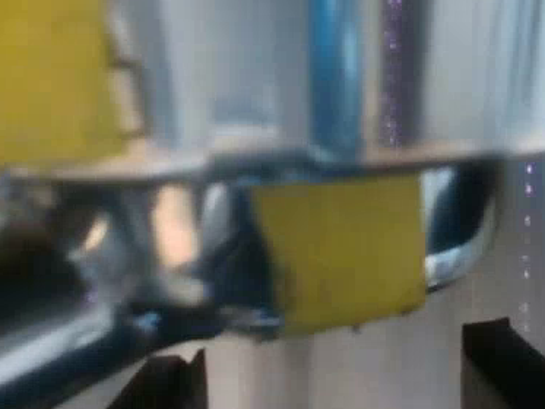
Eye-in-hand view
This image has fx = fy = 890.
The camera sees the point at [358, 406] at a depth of 171 mm.
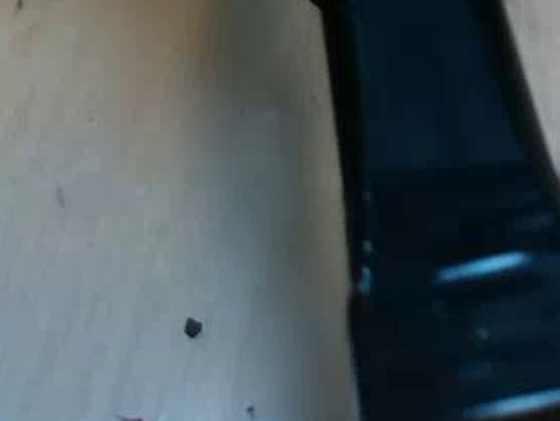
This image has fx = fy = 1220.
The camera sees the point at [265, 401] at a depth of 241 mm.
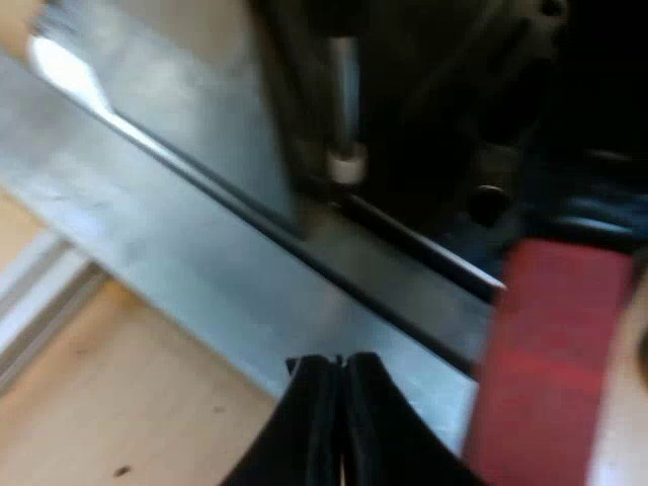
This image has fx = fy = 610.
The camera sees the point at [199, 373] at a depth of 293 mm.
